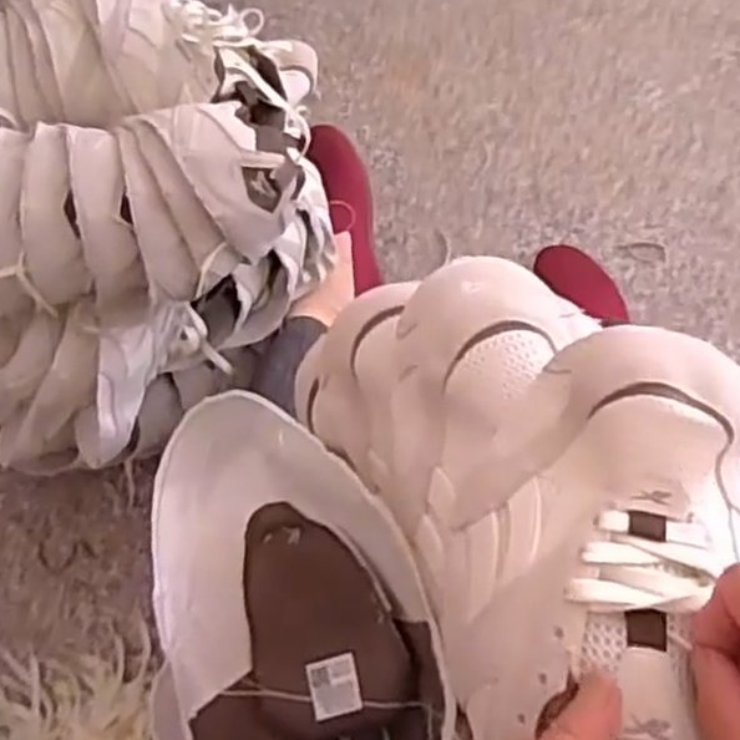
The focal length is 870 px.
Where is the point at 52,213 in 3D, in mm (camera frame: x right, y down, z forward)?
(-233, -117, 639)

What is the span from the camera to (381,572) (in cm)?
44.3

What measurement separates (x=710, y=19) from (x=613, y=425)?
90.2 cm

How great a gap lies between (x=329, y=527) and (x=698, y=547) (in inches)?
7.06

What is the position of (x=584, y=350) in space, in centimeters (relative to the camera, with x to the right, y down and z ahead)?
(9.6, -1.0, 38.9)

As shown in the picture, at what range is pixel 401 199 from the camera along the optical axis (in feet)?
3.310

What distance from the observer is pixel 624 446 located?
0.375 m

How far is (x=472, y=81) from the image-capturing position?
3.482 feet

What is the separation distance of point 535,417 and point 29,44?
549 millimetres

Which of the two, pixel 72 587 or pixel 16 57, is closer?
pixel 16 57

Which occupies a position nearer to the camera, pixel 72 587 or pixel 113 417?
pixel 113 417

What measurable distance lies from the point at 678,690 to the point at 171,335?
0.526 metres

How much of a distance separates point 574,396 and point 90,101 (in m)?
0.511

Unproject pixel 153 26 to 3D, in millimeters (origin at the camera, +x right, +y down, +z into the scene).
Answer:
(-178, -283, 689)

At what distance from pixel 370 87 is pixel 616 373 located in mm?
788

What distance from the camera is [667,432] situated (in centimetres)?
36.8

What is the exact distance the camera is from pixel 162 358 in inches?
30.12

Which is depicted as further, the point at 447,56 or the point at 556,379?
the point at 447,56

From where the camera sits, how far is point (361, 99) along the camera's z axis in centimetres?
106.6

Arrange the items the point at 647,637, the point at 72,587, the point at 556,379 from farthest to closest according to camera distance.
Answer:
1. the point at 72,587
2. the point at 556,379
3. the point at 647,637

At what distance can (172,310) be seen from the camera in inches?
29.78

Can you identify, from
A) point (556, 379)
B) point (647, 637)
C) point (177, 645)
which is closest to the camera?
point (647, 637)

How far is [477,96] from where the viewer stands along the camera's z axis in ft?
3.453
